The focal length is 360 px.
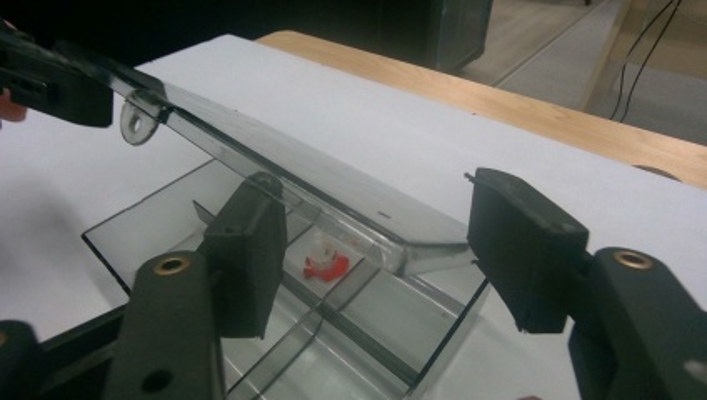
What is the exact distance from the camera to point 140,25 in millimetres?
683

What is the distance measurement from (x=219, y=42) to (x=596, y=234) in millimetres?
514

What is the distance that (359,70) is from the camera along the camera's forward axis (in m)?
0.47

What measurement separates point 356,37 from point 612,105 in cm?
118.3

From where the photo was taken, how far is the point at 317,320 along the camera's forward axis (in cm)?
18.6

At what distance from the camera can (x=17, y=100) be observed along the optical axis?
0.505 feet

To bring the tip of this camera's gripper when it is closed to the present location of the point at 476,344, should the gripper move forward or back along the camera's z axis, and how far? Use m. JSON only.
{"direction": "forward", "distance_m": 0.073}

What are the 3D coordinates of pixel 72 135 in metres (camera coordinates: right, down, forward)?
(-0.275, -0.063, 0.353)

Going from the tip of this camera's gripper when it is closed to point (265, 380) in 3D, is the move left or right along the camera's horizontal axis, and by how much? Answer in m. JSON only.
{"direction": "left", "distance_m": 0.050}

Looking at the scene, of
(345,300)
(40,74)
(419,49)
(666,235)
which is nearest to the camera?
(40,74)

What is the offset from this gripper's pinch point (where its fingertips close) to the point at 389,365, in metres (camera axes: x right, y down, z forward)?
(0.008, 0.070, 0.055)

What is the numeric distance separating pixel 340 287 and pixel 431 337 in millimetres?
54

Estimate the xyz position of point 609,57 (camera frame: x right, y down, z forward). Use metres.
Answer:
(0.871, -0.483, 1.220)

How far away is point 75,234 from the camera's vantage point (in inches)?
10.12

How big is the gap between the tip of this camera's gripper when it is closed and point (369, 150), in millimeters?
206

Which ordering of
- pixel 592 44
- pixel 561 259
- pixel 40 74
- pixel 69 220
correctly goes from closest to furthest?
pixel 561 259 → pixel 40 74 → pixel 69 220 → pixel 592 44

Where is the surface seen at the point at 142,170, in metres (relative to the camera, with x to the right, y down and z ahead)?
(-0.179, -0.025, 0.307)

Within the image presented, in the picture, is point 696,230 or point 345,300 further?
point 696,230

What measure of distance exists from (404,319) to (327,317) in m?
0.04

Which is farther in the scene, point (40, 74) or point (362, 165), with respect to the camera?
point (362, 165)

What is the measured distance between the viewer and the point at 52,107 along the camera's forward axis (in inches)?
6.13

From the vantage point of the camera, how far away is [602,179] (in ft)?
0.89

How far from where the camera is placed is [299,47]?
544 millimetres

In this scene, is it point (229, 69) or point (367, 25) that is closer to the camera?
point (229, 69)

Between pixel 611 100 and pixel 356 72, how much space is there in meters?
1.64

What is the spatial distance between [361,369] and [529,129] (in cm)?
29.7

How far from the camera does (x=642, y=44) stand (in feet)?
3.66
